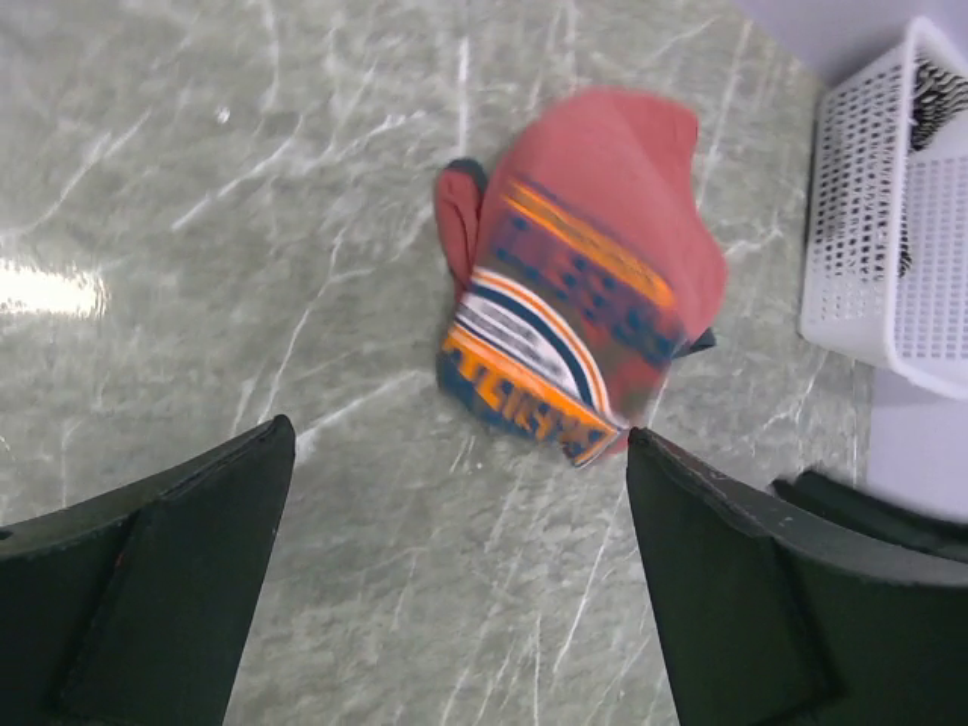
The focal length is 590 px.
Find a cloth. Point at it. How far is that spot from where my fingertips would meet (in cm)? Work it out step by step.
Where the fingertips would meet: at (458, 437), depth ≈ 14.9 cm
Cloth: at (586, 263), depth ≈ 36.3 cm
Forward = object depth - fingertip depth = 36.3 - 14.9 = 21.4 cm
Right of the fingertips ≈ 7.0 cm
Down from the fingertips ≈ -8.1 cm
Straight-line distance = √(forward² + right² + down²) = √(21.4² + 7.0² + (-8.1)²) = 23.9 cm
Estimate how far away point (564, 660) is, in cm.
44.5
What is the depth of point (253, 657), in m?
0.317
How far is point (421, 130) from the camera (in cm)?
37.3
